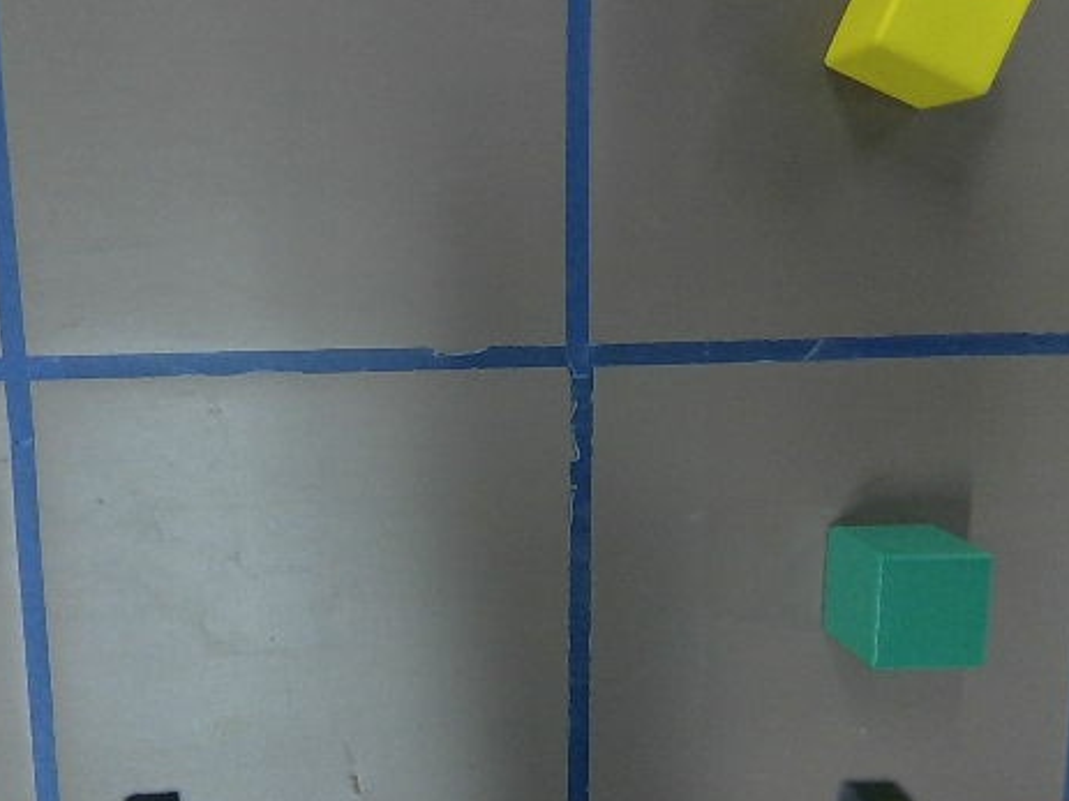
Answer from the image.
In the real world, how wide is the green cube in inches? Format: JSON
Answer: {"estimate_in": 2.7}
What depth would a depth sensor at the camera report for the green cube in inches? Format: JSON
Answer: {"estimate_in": 17.3}
